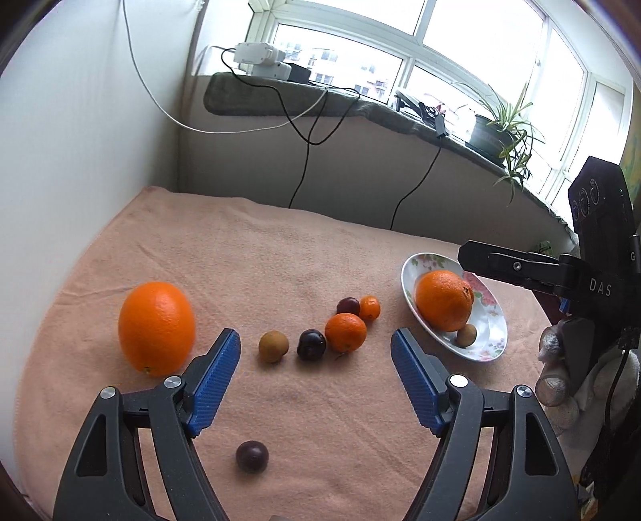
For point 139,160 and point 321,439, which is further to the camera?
point 139,160

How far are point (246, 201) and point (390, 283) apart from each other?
242 millimetres

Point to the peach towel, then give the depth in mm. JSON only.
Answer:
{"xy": [281, 257], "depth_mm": 290}

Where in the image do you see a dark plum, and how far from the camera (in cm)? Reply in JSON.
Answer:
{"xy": [311, 344], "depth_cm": 19.8}

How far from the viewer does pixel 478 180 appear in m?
0.500

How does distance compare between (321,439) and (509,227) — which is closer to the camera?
(321,439)

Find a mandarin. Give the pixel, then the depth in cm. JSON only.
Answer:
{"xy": [345, 332], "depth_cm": 20.2}

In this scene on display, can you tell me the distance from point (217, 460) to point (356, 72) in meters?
1.388

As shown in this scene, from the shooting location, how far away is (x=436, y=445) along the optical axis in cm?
15.6

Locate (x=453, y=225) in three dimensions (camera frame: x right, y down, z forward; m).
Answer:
(0.371, -0.109, 0.583)

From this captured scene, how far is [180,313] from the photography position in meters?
0.154

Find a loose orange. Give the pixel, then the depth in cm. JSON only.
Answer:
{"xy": [156, 327], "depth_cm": 13.3}

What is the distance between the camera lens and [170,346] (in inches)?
5.43

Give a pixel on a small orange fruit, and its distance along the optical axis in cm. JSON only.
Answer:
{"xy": [369, 307], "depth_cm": 24.6}

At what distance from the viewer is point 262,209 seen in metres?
0.354

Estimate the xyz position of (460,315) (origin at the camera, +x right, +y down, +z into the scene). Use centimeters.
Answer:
(15.4, 5.2, 22.8)

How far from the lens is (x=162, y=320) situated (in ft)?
0.453

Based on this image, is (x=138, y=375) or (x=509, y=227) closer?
(x=138, y=375)

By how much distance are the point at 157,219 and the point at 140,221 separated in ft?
0.087

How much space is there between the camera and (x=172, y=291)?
160 mm

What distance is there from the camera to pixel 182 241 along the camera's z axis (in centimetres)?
26.5

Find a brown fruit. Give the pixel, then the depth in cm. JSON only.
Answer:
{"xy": [273, 346], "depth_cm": 18.7}

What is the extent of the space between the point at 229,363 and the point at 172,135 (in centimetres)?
46.5
